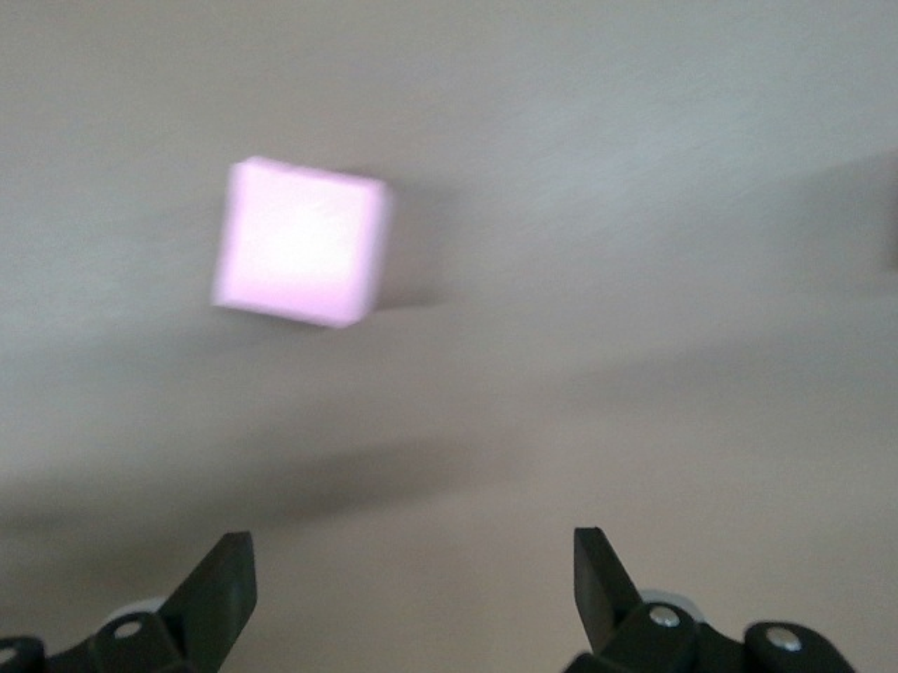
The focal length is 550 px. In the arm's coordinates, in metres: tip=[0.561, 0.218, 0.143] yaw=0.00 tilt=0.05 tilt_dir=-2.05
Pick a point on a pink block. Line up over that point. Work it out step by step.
Pink block: at (299, 241)
Going straight down, the gripper lands at: (436, 403)
Offset right in the picture ≈ -0.055 m
Offset up in the picture ≈ 0.090 m
Picture right, in the arm's axes = (cos(yaw), sin(yaw)) = (cos(0.00), sin(0.00)) = (1.000, 0.000)
Picture up, in the arm's axes = (-sin(yaw), cos(yaw)) = (0.000, 1.000)
Move = offset right × picture right + offset up × picture up = -0.055 × (1.000, 0.000) + 0.090 × (0.000, 1.000) = (-0.055, 0.090) m
New position = tip + move = (0.561, 0.218) + (-0.055, 0.090) = (0.506, 0.308) m
Distance to move = √((-0.055)² + 0.090²) = 0.105 m
Lined up already (within 0.02 m)? 0.105 ≥ 0.02, so no
